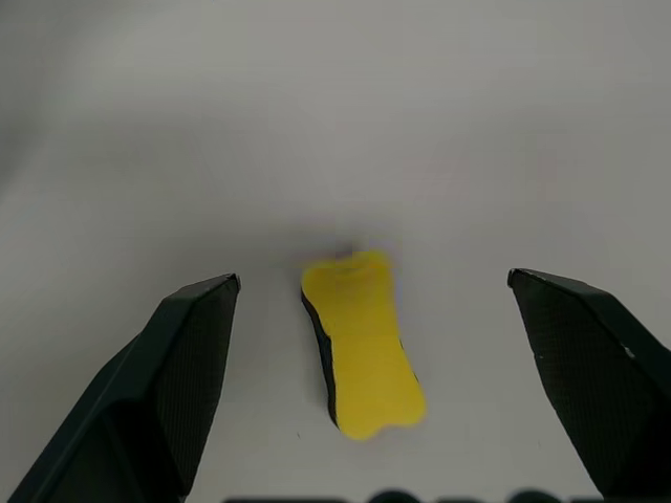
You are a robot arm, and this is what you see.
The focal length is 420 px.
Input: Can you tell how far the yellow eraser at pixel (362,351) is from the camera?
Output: Roughly 160 millimetres
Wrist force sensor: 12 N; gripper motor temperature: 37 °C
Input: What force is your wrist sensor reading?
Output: 12 N
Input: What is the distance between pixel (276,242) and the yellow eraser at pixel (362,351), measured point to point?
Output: Roughly 59 millimetres
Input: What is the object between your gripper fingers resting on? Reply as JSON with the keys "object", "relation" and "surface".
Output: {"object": "yellow and black eraser", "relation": "on", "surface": "plain pale grey or white surface"}
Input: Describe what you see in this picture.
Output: A yellow eraser with a black side lies on a plain pale surface, between the two dark fingers of an open gripper.
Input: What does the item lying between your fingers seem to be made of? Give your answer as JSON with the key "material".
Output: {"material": "foam or felt, possibly with a plastic part"}
